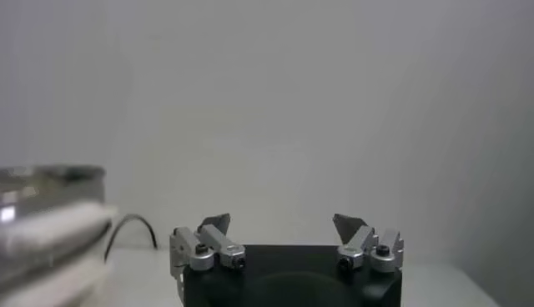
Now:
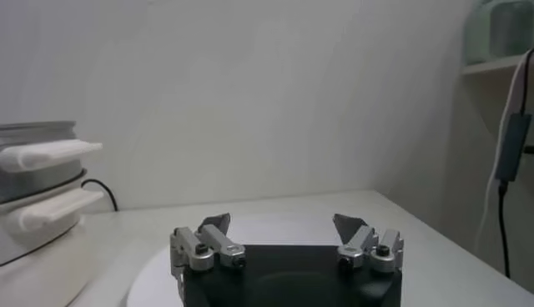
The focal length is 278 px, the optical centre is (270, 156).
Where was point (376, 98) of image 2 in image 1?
[508, 202]
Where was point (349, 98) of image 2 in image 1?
[462, 197]
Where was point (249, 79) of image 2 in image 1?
[324, 157]
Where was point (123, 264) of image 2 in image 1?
out of view
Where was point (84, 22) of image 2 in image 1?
[160, 83]
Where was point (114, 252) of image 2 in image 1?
out of view
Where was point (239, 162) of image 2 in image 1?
hidden
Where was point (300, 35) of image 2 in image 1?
[398, 109]
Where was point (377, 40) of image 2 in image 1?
[516, 122]
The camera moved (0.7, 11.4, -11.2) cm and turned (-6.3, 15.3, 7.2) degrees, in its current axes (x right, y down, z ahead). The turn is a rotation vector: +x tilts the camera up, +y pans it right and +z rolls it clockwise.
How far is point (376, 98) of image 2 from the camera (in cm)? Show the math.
Same point in image 1: (508, 202)
Lens distortion: small
Without the rotation = (508, 202) rotated by (6.3, -15.3, -7.2) degrees = (402, 145)
Shift in y = 145 − 98 = 47 px
Pixels from centre = 145 − 156 = -11 px
Depth = (focal length × move down − pixels from centre × move ahead) / shift = (278 × 11.4 − (-11) × (-11.2)) / 47 = (3169.2 − 123.2) / 47 = 3046 / 47 = 64.8 cm
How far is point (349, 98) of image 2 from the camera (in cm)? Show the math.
Same point in image 1: (462, 197)
Lens distortion: small
Without the rotation = (462, 197) rotated by (6.3, -15.3, -7.2) degrees = (368, 146)
Shift in y = 146 − 98 = 48 px
Pixels from centre = 146 − 156 = -10 px
Depth = (focal length × move down − pixels from centre × move ahead) / shift = (278 × 11.4 − (-10) × (-11.2)) / 48 = (3169.2 − 112) / 48 = 3057.2 / 48 = 63.7 cm
